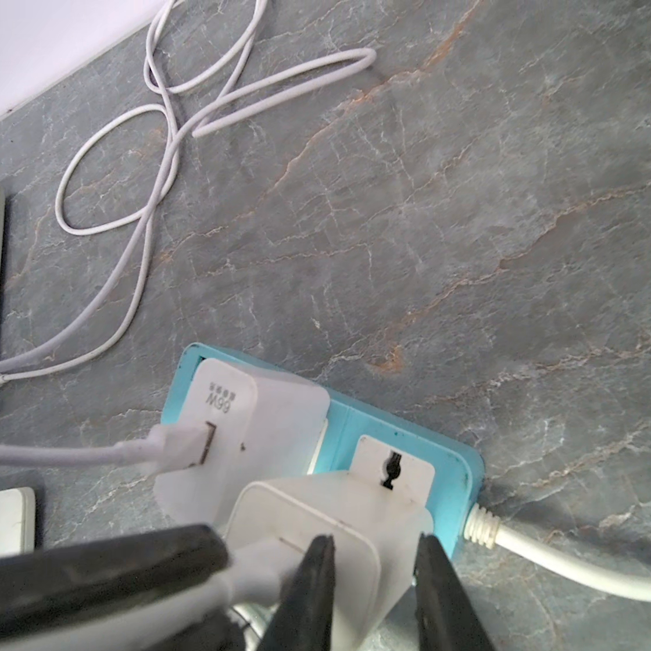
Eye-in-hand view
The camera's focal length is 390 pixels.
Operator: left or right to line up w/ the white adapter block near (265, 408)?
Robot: left
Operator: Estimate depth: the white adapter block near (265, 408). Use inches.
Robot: approximately 5.2 in
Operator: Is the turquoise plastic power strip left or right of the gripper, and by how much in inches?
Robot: 0.3 in to the left
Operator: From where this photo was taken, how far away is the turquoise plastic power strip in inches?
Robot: approximately 6.2 in
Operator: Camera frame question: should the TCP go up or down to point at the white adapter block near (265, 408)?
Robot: up
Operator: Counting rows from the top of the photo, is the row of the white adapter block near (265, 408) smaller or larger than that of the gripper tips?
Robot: smaller
